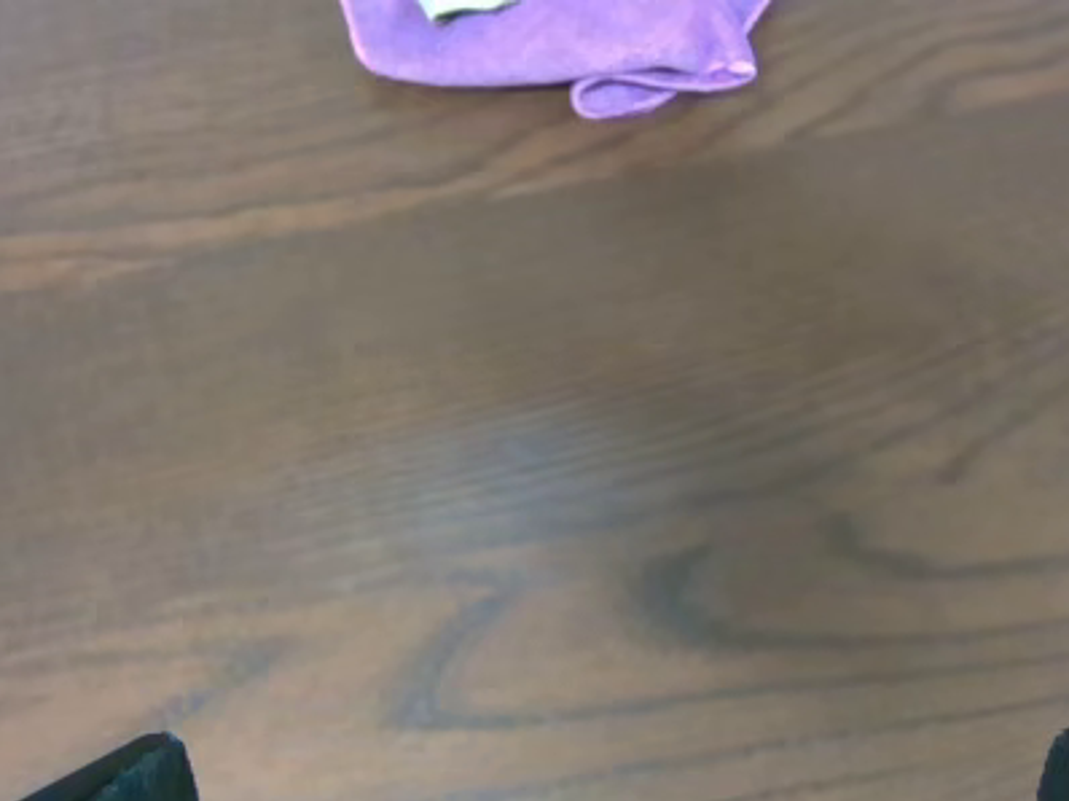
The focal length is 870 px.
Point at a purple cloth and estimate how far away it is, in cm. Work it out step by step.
Location: (632, 52)
Edge pixels: (361, 59), (753, 59)
Size in the image = 753 − 361 = 392 px
Real size ≈ 18.1 cm
Distance from the camera = focal length × real size ÷ size in the image = 870 × 18.1 ÷ 392 = 40.2 cm
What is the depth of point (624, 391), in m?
0.357
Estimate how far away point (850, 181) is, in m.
0.396
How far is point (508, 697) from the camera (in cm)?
31.1
